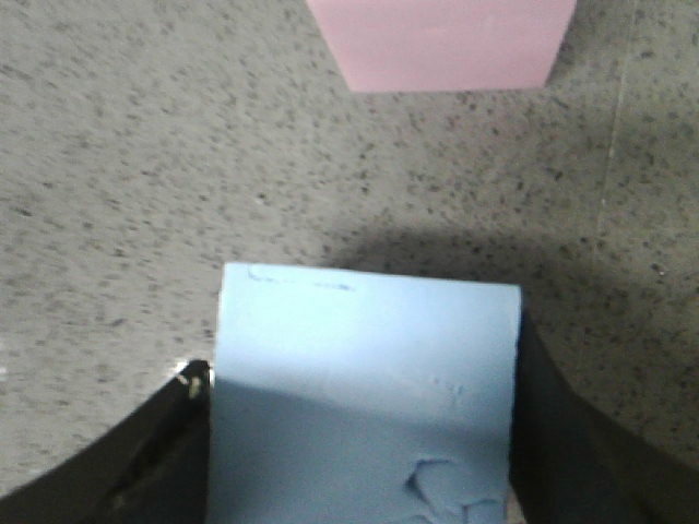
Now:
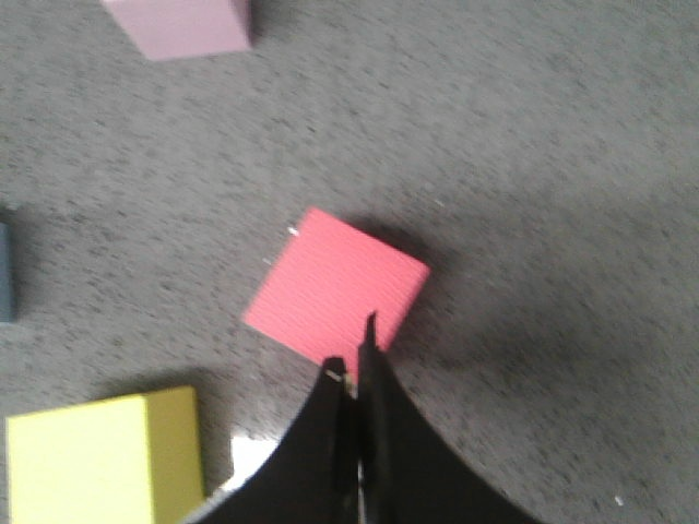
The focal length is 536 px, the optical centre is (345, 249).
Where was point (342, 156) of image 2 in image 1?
out of view
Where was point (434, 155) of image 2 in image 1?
out of view
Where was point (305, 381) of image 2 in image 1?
out of view
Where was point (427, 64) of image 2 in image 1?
out of view
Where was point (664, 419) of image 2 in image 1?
out of view
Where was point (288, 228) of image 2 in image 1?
hidden
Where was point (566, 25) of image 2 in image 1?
out of view
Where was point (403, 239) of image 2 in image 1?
out of view
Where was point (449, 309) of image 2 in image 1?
out of view
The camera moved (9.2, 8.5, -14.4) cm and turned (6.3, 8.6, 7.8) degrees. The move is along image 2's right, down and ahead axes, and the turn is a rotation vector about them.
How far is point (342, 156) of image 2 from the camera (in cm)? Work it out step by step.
Match in image 1: out of view, so can't triangulate
Depth ≈ 31.1 cm
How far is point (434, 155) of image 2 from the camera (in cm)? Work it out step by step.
Match in image 1: out of view, so can't triangulate
Depth ≈ 30.9 cm
